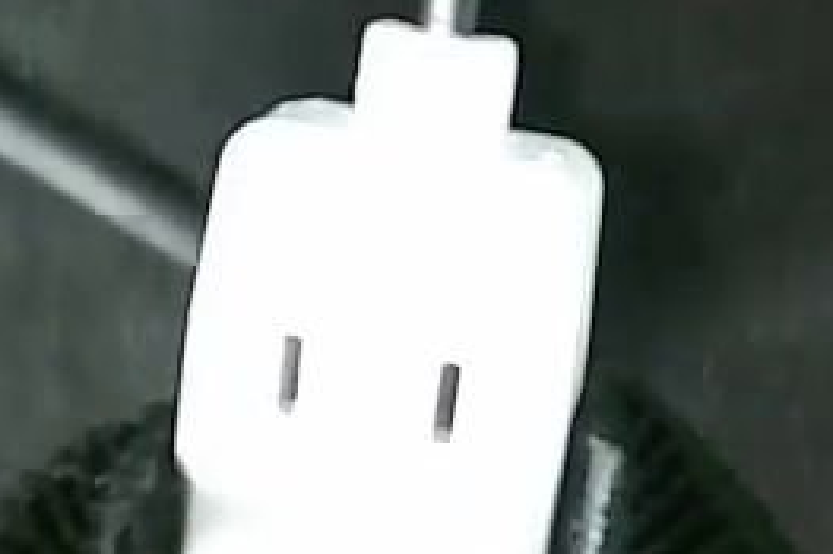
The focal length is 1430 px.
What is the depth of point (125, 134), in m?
0.13
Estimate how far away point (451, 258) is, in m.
0.11
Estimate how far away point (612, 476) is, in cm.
11.7
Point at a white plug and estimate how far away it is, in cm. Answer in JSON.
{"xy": [397, 273], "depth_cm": 11.1}
